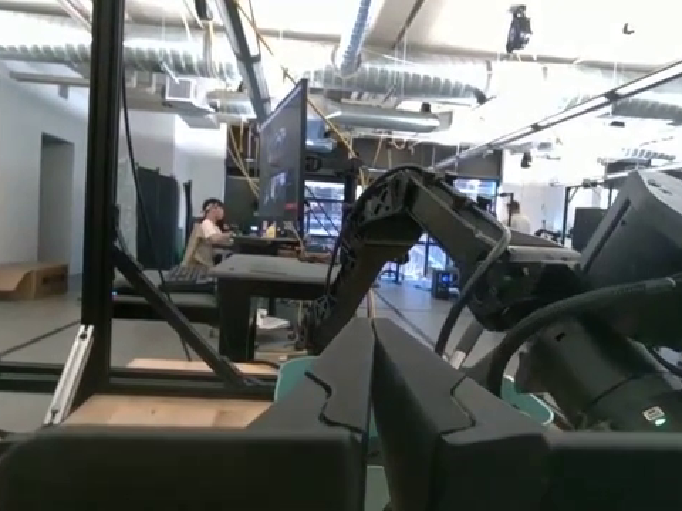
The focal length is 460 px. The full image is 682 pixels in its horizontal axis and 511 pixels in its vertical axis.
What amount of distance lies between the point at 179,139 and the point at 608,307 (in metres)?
5.642

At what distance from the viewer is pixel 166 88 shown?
472.0cm

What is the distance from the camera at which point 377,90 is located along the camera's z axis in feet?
14.824

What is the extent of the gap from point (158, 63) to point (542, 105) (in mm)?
3746

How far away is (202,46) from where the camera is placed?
4007mm

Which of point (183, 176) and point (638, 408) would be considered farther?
point (183, 176)

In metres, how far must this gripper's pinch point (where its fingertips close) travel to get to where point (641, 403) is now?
0.172

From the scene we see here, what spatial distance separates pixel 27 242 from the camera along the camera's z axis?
446.8 cm

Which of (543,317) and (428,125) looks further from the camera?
(428,125)

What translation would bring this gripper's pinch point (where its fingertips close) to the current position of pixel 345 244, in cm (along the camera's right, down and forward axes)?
(-0.2, -3.3, 49.1)

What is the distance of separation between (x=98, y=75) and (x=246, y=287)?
61.7 cm

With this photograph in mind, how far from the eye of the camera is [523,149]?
5.436 m

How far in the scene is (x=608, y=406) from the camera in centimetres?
21.9

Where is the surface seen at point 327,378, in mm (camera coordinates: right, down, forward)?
(-2, 19, 73)

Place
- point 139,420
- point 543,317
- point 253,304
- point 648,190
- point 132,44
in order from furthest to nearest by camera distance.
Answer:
point 132,44 → point 253,304 → point 139,420 → point 543,317 → point 648,190

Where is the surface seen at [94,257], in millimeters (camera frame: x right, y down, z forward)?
(-370, 3, 684)

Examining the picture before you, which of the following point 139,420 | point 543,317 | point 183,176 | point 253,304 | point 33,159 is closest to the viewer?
point 543,317

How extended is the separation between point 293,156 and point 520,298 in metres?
1.026

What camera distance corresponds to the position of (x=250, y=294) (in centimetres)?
116.9

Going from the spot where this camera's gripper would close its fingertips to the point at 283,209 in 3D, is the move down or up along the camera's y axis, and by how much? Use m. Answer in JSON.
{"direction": "up", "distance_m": 0.151}

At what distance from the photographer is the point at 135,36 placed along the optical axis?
12.763ft

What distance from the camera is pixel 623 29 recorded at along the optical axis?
3.841 meters

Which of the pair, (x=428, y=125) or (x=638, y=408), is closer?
(x=638, y=408)

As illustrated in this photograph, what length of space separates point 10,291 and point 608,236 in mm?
4836

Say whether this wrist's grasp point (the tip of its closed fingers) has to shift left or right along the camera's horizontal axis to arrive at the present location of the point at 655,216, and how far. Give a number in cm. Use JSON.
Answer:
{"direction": "right", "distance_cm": 13.0}

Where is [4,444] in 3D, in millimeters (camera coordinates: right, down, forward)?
(-395, 223, 529)

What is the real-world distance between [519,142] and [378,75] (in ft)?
6.566
